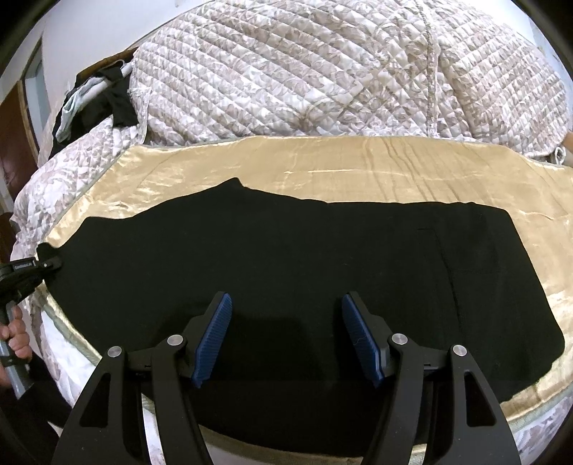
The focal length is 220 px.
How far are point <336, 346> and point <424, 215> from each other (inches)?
Close to 5.2in.

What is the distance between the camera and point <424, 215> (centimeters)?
16.0cm, roughly.

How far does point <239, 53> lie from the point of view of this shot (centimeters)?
Its depth is about 37.9cm.

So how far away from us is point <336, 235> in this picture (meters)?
Looks like 0.167m.

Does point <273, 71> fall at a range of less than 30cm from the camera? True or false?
false

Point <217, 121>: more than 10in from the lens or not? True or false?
true

